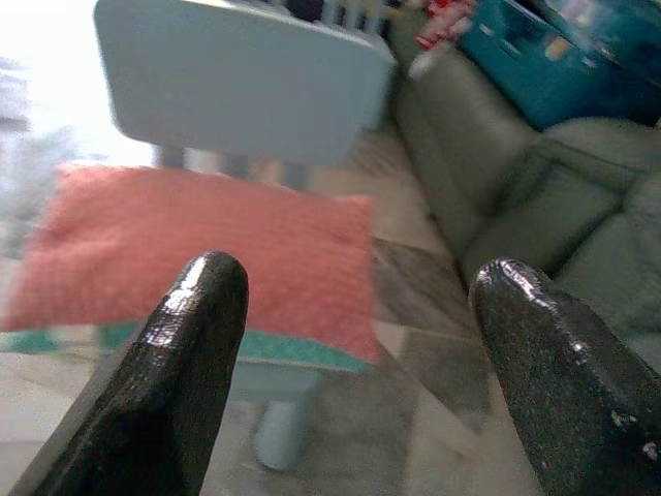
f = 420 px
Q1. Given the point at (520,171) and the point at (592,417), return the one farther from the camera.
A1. The point at (520,171)

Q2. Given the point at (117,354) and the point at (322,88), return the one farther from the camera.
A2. The point at (322,88)

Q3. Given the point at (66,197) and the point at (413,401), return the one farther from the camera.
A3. The point at (413,401)

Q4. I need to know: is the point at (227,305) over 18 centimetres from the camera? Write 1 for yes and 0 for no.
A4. 0

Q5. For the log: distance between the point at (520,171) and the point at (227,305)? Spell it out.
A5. Ninety-seven centimetres

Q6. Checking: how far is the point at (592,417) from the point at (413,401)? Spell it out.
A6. Ninety-three centimetres

